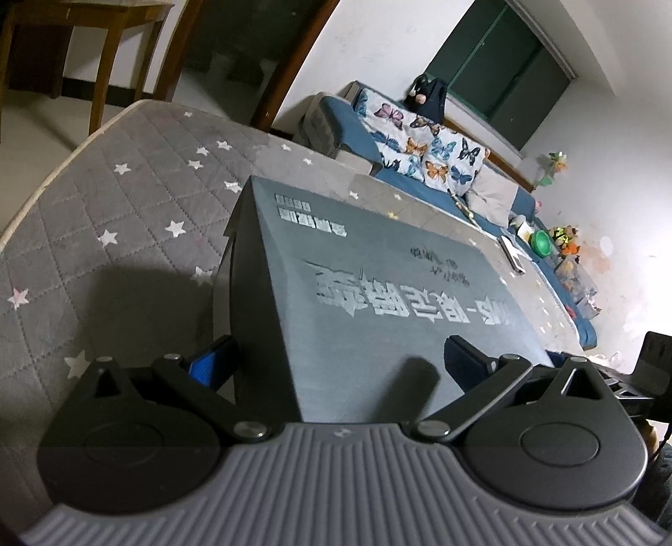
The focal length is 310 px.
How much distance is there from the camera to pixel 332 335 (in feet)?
0.428

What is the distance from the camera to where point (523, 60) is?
2.458 meters

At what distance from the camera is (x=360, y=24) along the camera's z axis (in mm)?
1567

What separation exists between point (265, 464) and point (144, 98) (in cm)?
231.3

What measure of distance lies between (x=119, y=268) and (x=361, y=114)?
1840mm

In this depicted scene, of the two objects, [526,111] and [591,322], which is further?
[526,111]

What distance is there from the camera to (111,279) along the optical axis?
0.713ft

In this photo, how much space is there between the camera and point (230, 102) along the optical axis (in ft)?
7.795

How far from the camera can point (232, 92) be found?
2564 mm

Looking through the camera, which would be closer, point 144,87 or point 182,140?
point 182,140

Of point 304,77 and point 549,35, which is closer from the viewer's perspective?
point 304,77

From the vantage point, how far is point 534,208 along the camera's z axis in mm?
2867

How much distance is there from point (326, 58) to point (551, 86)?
288.7 centimetres

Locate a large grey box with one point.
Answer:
[378, 273]

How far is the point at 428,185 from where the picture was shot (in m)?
2.065

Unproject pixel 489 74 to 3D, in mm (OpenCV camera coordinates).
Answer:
(1533, -1963, 2585)

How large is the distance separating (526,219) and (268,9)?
11.400 ft

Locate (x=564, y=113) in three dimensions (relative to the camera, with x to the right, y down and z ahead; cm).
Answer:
(265.3, -178.9, 272.8)
